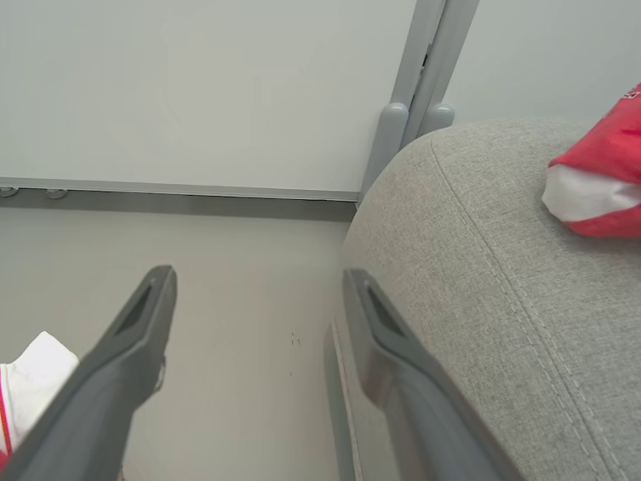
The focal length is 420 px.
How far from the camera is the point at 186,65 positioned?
1.912ft

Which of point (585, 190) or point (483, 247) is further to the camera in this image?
point (483, 247)

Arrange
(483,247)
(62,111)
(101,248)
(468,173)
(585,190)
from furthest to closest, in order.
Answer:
(101,248), (62,111), (468,173), (483,247), (585,190)

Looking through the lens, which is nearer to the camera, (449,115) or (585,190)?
(585,190)

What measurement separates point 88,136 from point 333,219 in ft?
1.515

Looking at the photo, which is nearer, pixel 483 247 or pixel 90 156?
pixel 483 247

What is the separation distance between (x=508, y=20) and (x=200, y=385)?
0.633 meters

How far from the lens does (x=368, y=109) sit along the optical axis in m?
0.664

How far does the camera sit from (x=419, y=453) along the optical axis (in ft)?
0.214

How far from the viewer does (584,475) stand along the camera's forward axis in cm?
17.8

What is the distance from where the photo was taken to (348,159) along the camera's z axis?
2.345 ft

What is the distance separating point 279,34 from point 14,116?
1.389 ft

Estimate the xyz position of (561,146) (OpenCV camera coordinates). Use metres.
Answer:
(0.171, -0.067, 0.335)

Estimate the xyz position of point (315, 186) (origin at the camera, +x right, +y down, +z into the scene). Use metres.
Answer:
(-0.011, -0.094, 0.739)

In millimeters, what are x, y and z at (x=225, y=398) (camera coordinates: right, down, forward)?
(-121, 205, 512)

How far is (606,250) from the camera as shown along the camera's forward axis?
0.249m

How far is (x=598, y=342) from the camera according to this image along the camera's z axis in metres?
0.212

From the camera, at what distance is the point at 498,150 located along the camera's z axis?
1.121ft

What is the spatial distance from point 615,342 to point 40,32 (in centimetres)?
68.9

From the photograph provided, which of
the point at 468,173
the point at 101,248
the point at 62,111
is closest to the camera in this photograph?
the point at 468,173

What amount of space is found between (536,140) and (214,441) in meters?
0.441

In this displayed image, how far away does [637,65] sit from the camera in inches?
26.59

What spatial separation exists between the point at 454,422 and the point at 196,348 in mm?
546
